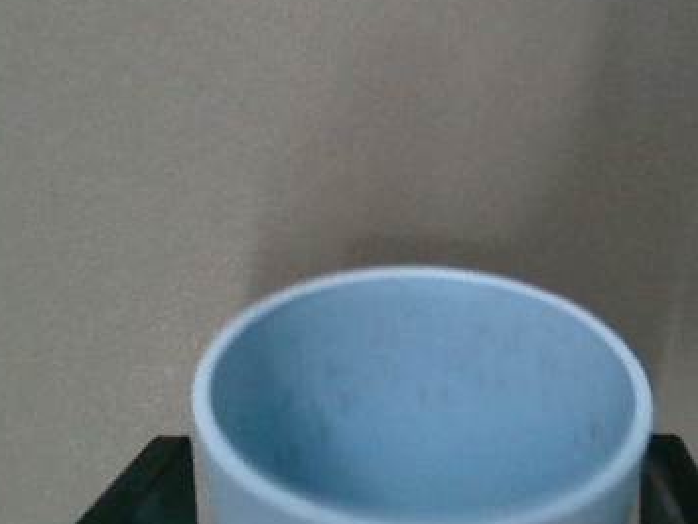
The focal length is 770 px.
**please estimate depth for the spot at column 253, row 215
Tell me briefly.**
Depth: 7.4 inches.

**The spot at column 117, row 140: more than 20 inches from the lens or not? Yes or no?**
no

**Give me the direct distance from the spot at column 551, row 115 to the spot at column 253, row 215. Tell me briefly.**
Straight line: 3.0 inches.

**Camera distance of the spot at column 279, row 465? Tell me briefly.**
Roughly 6.6 inches from the viewpoint.

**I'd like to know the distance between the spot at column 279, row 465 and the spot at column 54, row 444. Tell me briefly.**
I'd say 2.6 inches.

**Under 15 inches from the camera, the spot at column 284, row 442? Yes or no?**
yes

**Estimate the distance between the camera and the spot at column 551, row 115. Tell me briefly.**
Looks like 7.0 inches.

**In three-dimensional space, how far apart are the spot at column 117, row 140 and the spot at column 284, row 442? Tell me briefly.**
That's roughly 3.2 inches.

